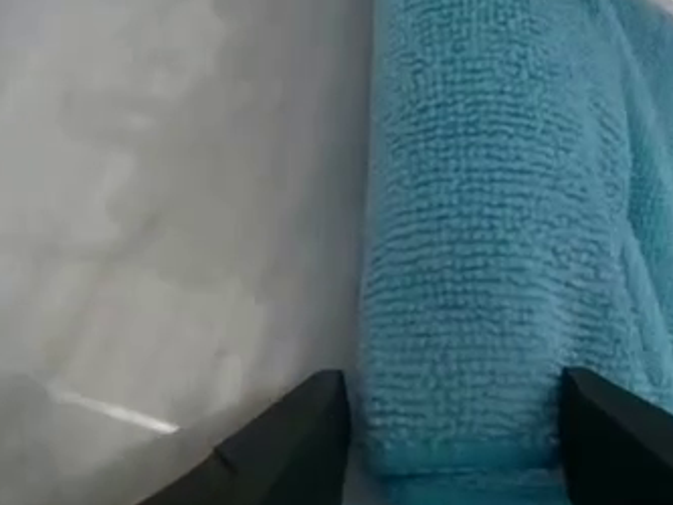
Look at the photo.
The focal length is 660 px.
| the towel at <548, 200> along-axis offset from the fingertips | 0.018m. |
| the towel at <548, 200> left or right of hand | Right. |
